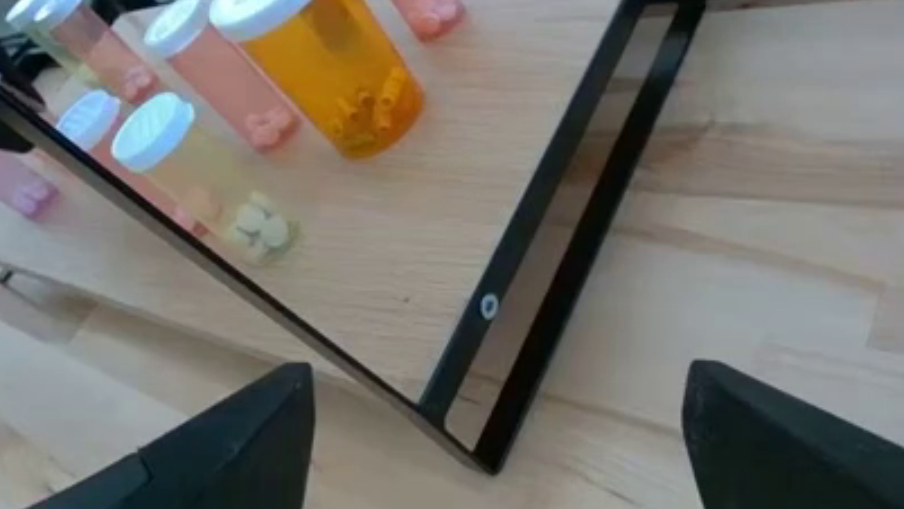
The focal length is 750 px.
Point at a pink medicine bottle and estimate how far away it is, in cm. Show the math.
Position in the image: (188, 43)
Edges: (163, 9), (278, 145)
Size in pixels = sqrt((278 - 163)^2 + (145 - 9)^2) = 178 px
True size: about 5.7 cm
Distance = focal length * true size / size in pixels = 750 * 5.7 / 178 = 24.0 cm
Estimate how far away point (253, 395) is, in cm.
9.4
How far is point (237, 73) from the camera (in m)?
0.24
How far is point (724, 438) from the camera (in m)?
0.09
